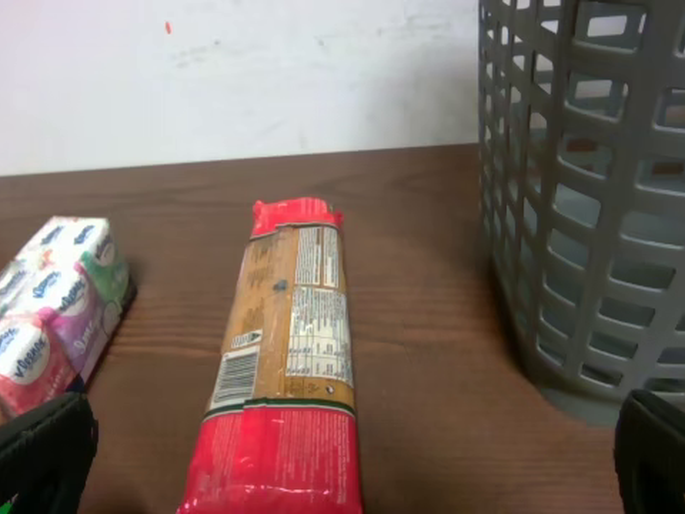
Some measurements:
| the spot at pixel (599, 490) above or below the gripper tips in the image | Below |
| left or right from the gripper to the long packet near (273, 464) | Left |
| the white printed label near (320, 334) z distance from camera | 30.1 centimeters |
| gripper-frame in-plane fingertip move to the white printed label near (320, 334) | Right 0.3 centimeters, down 10.5 centimeters |
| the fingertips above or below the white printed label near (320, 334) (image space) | Below |
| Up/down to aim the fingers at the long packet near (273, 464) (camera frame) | Down |
